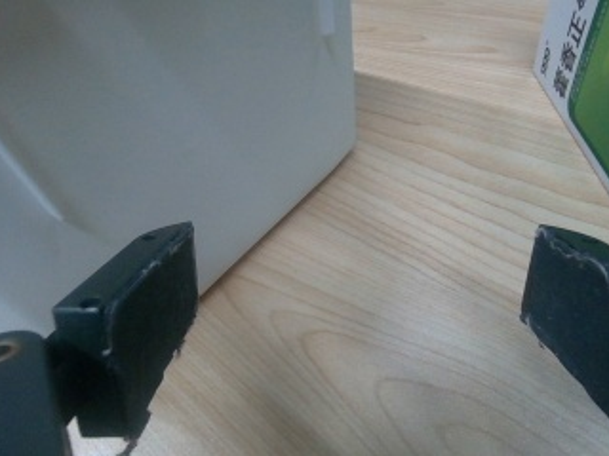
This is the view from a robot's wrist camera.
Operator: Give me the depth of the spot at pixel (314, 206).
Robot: 7.3 in or so.
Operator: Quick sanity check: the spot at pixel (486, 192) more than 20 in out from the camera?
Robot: No.
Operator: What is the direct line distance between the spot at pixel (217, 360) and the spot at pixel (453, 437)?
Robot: Approximately 3.1 in.
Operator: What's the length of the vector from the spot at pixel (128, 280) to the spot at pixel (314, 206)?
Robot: They're about 4.8 in apart.
